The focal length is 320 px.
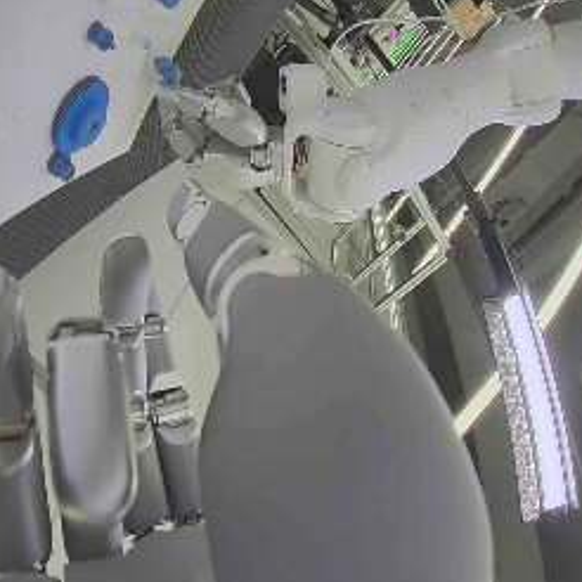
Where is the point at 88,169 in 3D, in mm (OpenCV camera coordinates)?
(-231, -122, 316)

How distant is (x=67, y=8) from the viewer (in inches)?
5.57

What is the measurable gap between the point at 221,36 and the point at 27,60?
348 millimetres

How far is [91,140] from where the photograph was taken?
241mm

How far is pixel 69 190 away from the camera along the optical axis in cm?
30.5

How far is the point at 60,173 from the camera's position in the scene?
23.0 cm

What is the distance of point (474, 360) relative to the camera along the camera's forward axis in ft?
7.56

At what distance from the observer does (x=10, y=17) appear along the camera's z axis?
0.10 m

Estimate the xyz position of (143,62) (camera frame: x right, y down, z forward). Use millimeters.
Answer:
(-142, -193, 277)

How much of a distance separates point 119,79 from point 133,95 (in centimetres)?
5.2

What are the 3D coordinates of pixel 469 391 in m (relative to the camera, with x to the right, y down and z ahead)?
(1.390, 0.573, 2.242)

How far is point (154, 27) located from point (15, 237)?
220 mm

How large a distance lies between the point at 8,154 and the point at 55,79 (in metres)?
0.06

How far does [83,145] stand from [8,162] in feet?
0.24

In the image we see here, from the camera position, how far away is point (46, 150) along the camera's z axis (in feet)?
0.70

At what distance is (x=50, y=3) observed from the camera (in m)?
0.13

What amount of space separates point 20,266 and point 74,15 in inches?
9.96

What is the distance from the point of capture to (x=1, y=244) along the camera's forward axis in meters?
0.22
